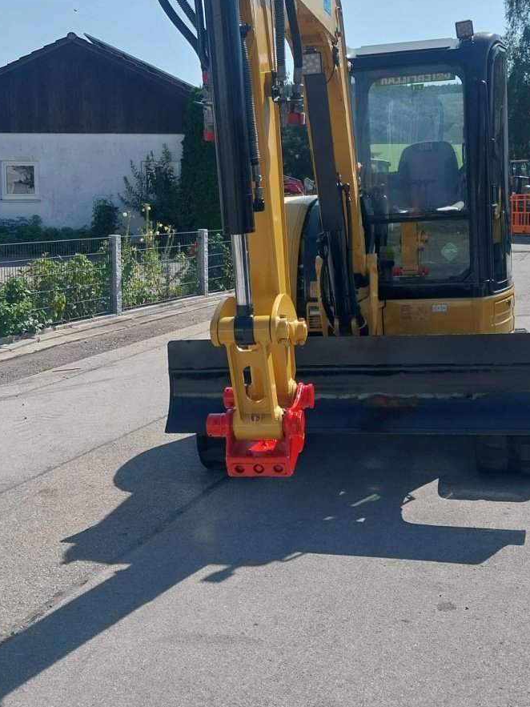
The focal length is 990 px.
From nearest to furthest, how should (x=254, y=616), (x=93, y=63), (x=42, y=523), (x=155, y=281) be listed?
(x=254, y=616) → (x=42, y=523) → (x=155, y=281) → (x=93, y=63)

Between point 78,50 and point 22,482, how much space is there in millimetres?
21936

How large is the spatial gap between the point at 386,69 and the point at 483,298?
1.72 metres

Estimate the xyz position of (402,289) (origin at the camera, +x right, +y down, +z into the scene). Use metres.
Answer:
(0.93, -0.44, 6.70)

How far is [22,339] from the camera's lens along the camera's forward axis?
12468 millimetres

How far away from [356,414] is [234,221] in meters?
1.87

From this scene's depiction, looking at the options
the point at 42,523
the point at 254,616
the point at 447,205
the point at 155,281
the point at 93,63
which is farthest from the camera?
the point at 93,63

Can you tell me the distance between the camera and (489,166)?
6.50 m

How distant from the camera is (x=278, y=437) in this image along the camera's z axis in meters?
4.66

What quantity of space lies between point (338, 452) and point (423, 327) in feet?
3.41

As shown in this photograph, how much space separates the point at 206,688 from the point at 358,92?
4495 millimetres

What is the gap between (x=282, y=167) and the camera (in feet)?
17.3

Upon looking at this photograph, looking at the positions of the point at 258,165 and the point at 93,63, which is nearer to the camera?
the point at 258,165

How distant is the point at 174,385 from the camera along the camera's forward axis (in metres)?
6.38

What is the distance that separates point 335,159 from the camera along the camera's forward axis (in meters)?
6.14

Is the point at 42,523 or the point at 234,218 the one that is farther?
the point at 42,523

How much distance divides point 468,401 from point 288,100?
6.84ft

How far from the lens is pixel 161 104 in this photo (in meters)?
26.3

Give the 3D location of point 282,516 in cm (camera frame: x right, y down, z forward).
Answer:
(10, 91, 561)

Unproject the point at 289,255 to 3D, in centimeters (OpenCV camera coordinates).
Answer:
(16, -62, 628)

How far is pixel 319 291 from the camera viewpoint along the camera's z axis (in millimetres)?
6452

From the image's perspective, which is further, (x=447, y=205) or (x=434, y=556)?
(x=447, y=205)

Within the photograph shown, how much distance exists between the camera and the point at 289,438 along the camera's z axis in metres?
4.71
